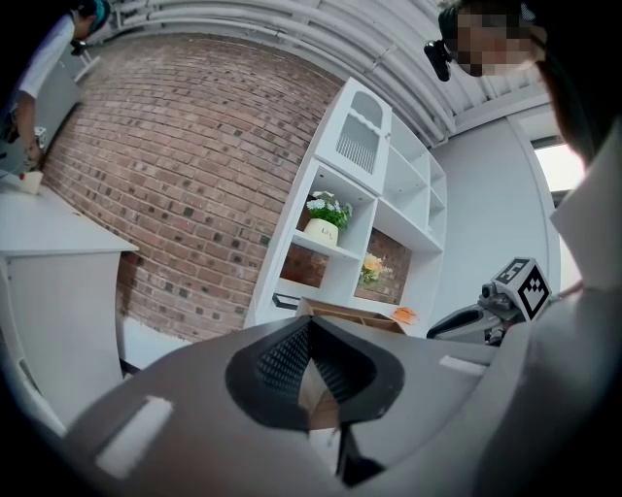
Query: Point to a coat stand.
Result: coat stand not visible
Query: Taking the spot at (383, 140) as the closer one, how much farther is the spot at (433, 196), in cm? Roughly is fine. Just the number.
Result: 22
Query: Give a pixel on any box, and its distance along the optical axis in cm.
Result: (351, 315), 23 centimeters
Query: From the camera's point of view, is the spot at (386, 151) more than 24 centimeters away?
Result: yes
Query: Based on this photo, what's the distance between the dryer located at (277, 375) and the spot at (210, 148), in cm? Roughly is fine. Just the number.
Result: dryer not visible
